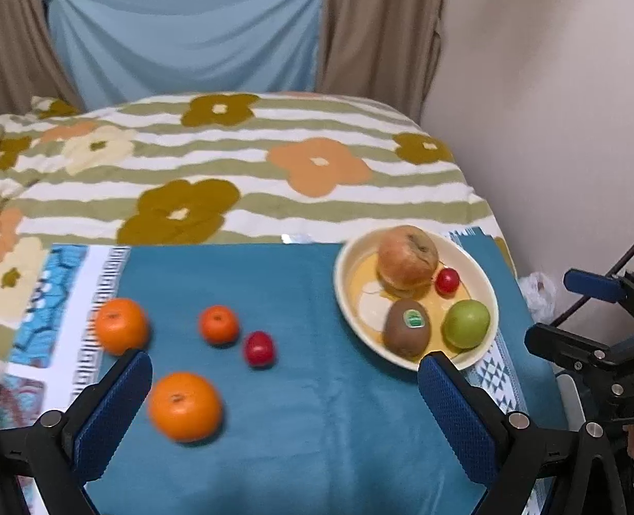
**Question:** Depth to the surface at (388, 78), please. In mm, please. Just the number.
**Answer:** 1350

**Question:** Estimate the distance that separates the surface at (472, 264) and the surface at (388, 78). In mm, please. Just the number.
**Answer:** 1323

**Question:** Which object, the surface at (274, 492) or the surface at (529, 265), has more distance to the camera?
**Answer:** surface at (529, 265)

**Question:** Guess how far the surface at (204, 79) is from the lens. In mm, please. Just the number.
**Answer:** 1279

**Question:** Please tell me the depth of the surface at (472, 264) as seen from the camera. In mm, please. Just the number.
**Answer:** 374

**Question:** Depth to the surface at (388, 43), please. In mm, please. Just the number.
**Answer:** 1210

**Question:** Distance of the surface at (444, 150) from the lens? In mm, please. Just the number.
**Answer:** 1000

